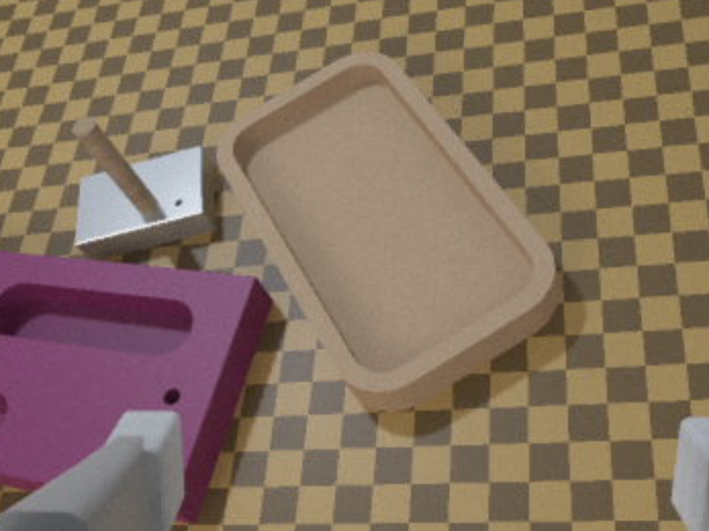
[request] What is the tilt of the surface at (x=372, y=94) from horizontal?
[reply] approx. 1 deg
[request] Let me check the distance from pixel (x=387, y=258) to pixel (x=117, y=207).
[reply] approx. 5 inches
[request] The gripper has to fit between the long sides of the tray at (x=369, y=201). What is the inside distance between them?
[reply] approx. 3 inches
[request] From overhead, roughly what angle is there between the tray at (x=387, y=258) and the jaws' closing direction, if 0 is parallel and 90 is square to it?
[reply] approx. 61 deg
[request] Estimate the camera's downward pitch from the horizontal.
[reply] approx. 54 deg
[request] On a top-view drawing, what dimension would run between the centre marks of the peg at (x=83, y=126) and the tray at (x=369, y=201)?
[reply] approx. 4 inches
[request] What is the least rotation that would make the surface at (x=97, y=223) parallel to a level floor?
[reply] approx. 0 deg
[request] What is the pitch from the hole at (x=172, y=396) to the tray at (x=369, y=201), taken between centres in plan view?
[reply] approx. 5 inches
